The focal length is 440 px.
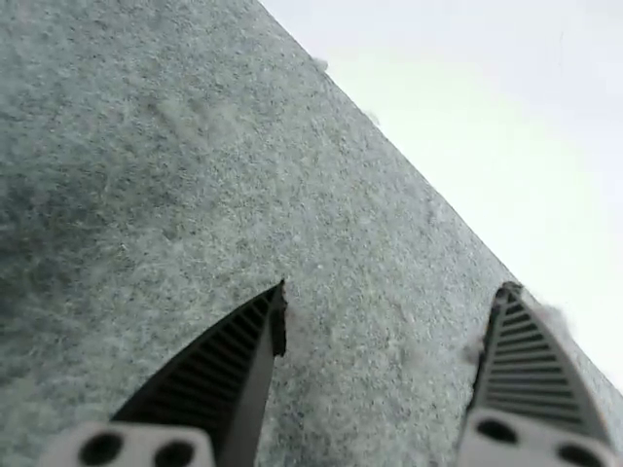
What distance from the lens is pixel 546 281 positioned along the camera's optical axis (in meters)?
0.445

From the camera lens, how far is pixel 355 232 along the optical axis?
298mm

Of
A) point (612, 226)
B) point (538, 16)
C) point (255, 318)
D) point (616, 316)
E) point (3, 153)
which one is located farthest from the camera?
point (616, 316)

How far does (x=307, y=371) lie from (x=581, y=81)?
0.924 ft

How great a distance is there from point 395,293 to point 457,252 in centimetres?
11.5

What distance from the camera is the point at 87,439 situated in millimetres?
68

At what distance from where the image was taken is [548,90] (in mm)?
326

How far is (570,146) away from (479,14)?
129mm

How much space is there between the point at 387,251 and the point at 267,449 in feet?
0.549

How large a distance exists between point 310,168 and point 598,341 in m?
0.400

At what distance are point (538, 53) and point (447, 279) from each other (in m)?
0.177

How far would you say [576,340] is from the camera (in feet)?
1.596

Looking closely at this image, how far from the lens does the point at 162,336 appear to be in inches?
6.95

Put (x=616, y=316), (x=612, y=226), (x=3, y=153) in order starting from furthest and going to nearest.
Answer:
(x=616, y=316) → (x=612, y=226) → (x=3, y=153)

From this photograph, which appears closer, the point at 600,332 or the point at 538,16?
the point at 538,16

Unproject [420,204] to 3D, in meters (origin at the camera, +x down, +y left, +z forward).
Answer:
(-0.026, -0.094, 0.378)

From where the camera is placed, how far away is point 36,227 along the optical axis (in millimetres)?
163

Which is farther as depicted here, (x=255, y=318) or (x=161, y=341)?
(x=161, y=341)

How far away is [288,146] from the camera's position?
0.950 feet

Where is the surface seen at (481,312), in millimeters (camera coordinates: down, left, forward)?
(65, -142, 367)

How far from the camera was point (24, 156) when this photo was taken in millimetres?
172

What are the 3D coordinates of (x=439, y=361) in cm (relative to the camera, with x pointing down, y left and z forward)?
(8.6, -8.7, 29.8)

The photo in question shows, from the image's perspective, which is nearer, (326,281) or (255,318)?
(255,318)
